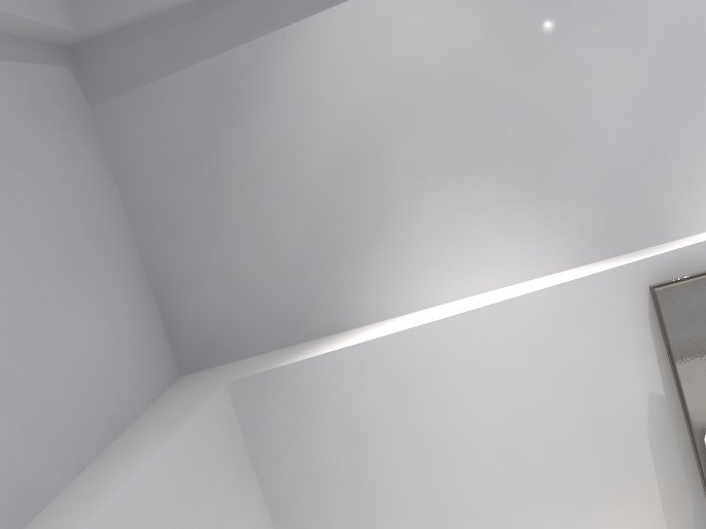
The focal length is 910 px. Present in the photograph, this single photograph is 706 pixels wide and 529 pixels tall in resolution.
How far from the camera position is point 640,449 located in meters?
2.68

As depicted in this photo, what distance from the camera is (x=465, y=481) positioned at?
2.68 metres

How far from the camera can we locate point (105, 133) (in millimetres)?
2846

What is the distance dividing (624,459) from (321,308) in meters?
1.00

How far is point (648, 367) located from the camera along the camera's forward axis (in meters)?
2.65

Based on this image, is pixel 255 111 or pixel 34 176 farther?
pixel 255 111

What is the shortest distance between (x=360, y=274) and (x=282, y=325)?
0.98 feet

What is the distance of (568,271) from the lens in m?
2.76

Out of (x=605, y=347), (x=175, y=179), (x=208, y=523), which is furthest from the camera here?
(x=175, y=179)

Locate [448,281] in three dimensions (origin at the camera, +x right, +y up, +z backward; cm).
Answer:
(29, -5, -281)

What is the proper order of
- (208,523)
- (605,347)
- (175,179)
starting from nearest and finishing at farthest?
(208,523) → (605,347) → (175,179)

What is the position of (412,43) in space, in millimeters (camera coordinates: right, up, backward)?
(171, 646, -2720)

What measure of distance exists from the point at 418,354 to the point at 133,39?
1292 millimetres

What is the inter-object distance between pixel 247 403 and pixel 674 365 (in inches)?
47.3

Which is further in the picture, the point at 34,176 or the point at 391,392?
the point at 391,392

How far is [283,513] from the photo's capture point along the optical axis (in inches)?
106

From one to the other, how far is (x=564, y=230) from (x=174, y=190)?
120 centimetres

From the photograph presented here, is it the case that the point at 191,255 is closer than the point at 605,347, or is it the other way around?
the point at 605,347

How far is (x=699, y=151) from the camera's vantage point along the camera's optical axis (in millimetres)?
2691

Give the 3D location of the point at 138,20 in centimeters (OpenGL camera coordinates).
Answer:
(-65, 74, -277)

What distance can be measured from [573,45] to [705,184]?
55cm

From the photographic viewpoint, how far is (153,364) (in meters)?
2.74

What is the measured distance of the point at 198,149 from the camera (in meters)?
2.83
